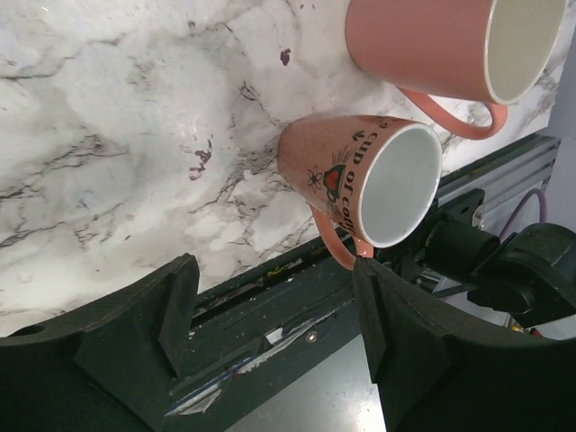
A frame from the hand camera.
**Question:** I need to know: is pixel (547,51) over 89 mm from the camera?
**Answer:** Yes

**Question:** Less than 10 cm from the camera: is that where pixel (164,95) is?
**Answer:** No

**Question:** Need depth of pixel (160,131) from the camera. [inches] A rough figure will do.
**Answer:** 7 in

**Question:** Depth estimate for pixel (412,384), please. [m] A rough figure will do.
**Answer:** 0.08 m

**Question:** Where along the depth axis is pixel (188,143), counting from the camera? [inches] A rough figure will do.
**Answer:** 8 in

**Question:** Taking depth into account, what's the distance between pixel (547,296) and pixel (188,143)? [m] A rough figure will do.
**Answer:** 0.30 m

